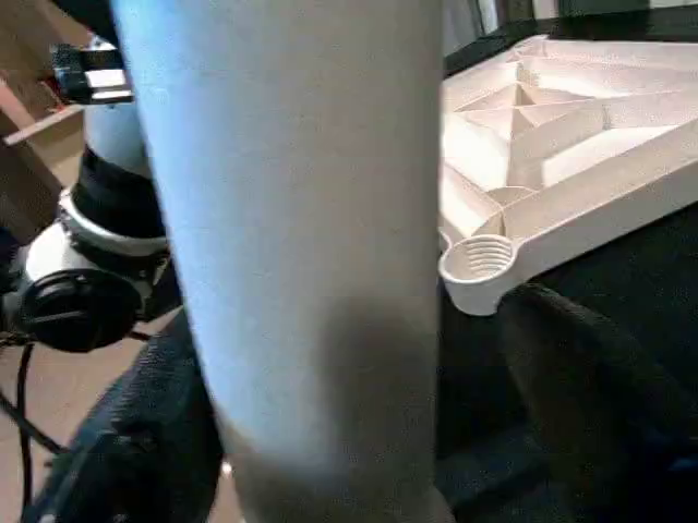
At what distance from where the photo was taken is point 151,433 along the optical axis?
61 mm

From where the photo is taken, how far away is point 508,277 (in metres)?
0.307

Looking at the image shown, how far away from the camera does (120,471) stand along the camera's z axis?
57 millimetres

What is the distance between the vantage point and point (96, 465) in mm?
56

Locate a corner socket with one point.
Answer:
(480, 263)

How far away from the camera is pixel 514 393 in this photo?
0.259 m

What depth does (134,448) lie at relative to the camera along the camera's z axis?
0.059 meters

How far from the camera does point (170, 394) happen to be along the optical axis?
6.7cm
